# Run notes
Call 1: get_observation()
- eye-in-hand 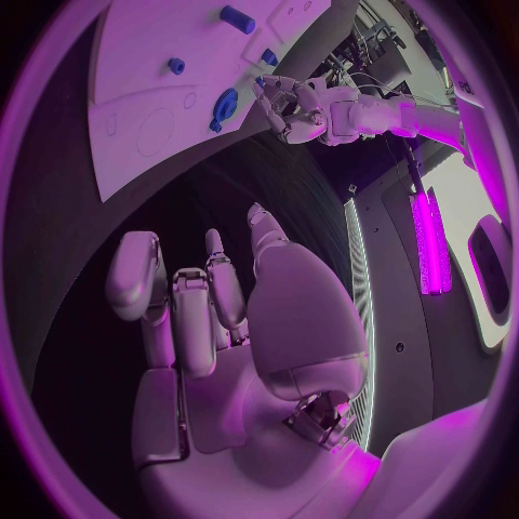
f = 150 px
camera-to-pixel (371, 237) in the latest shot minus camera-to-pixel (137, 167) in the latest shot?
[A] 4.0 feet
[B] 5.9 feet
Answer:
B
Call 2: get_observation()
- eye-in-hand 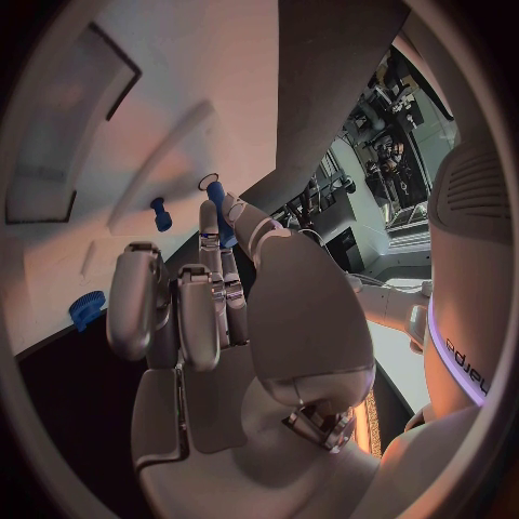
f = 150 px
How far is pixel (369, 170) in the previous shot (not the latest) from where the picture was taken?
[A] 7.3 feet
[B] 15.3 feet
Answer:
A
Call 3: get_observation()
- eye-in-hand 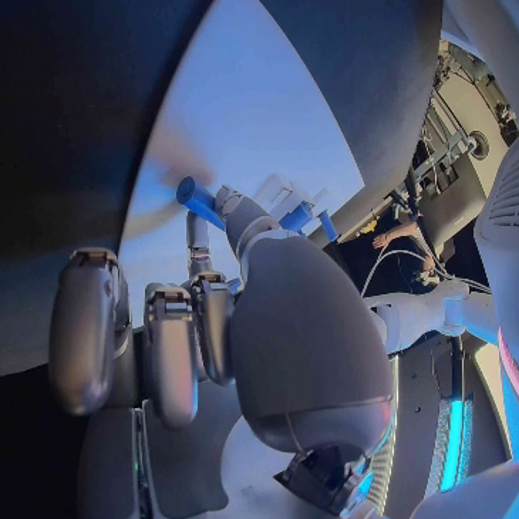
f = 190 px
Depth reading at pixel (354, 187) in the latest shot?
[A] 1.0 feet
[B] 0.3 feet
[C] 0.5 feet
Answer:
A
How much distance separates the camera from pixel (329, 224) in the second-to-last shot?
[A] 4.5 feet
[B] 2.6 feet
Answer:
A
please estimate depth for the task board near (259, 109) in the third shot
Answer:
0.3 feet.
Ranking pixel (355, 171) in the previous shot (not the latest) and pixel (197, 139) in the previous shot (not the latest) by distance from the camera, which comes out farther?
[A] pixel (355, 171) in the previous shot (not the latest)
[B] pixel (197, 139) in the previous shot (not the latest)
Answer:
A
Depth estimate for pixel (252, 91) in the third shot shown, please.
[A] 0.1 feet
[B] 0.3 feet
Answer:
B
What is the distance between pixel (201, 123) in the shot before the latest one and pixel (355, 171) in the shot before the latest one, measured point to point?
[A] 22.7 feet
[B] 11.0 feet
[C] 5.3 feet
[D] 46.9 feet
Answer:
B
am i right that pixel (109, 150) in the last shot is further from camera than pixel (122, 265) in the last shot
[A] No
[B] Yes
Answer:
A
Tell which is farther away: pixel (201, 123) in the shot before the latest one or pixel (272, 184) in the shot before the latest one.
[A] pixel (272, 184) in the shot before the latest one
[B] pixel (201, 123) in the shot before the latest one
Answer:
A
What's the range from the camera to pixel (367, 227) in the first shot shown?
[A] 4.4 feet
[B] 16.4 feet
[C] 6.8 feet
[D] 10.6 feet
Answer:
C
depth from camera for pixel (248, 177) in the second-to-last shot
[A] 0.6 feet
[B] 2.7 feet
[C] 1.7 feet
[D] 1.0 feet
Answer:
A
